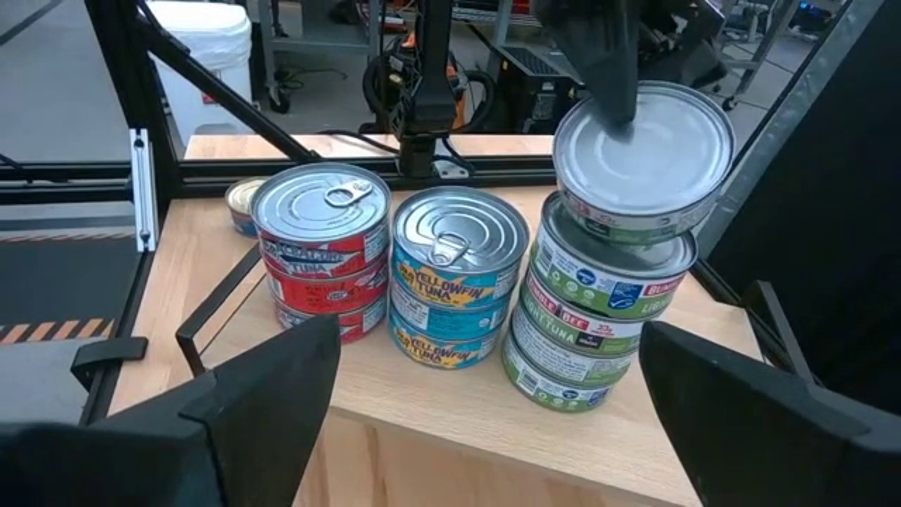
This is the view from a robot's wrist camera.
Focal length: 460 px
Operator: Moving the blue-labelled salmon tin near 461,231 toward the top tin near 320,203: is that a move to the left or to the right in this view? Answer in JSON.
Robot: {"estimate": "left"}
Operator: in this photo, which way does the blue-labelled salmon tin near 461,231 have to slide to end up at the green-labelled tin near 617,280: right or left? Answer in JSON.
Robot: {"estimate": "right"}
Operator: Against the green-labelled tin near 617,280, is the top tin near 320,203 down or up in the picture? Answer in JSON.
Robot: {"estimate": "up"}
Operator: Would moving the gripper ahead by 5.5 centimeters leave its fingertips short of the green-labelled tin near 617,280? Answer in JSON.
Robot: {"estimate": true}
